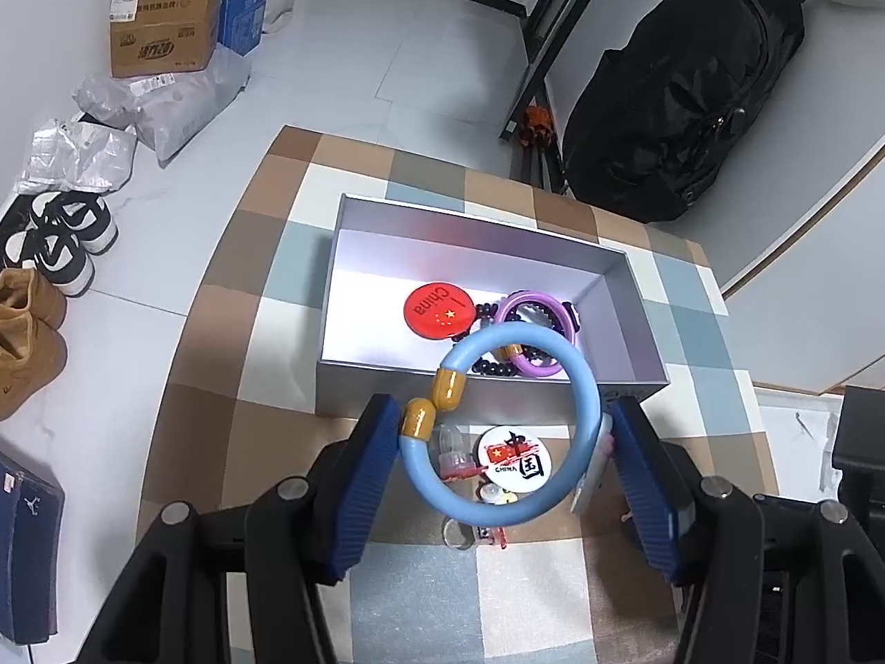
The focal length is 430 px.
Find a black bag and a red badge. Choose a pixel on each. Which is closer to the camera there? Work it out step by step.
Black bag: pixel (666, 106), depth ≈ 47.2 cm
Red badge: pixel (439, 308), depth ≈ 25.3 cm
Depths: 25.3 < 47.2
Closer to the camera: red badge
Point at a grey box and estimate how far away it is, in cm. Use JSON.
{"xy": [389, 249], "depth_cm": 24.0}
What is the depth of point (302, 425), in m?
0.190
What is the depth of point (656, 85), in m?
0.478
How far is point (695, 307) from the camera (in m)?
0.377
